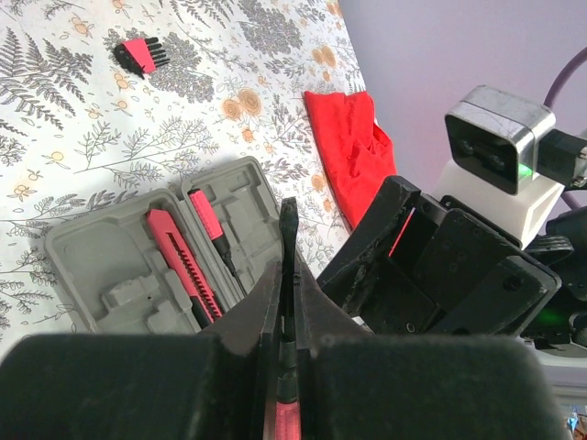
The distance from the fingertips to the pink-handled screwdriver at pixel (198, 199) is two hundred forty-five millimetres.
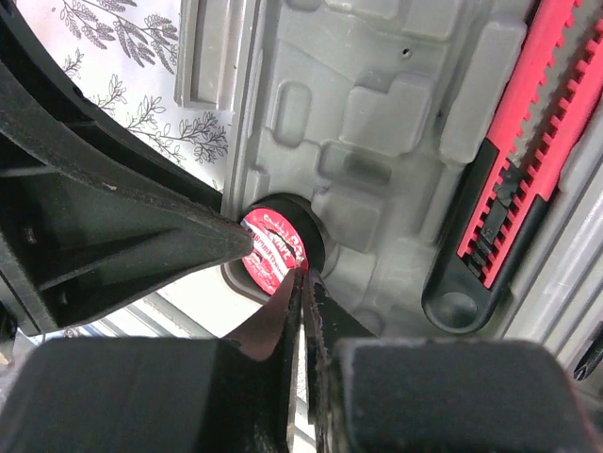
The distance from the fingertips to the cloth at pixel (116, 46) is one hundred forty-seven millimetres.
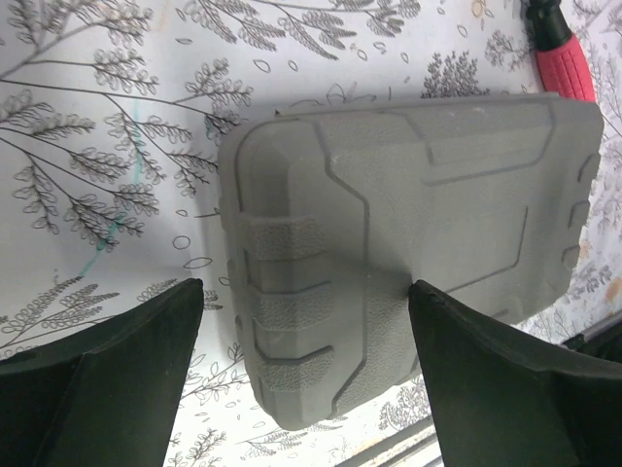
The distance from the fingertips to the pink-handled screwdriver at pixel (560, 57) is one hundred ninety-four millimetres.
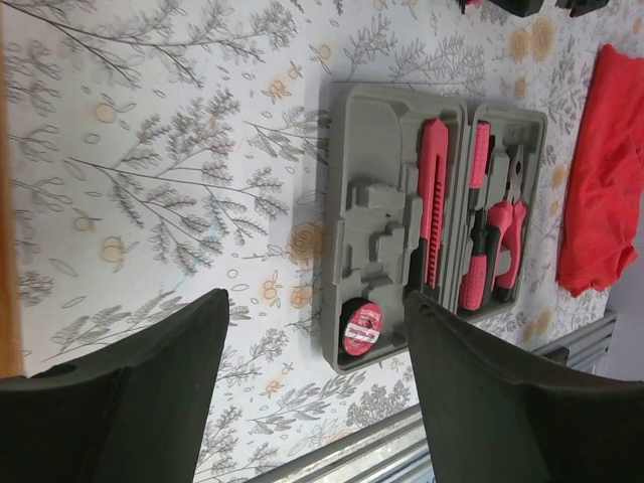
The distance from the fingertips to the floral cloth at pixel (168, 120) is one hundred twenty-five millimetres.
